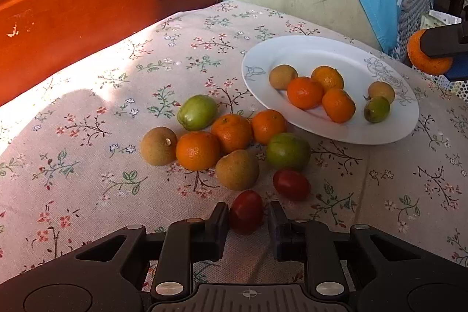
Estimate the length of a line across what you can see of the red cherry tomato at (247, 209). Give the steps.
Physical span ≈ 2.5 cm
Opposite edges: (247, 190), (247, 234)
Span in the image = 234 - 190 = 44 px
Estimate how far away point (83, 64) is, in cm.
28.9
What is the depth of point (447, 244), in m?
0.163
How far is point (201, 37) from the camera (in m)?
0.354
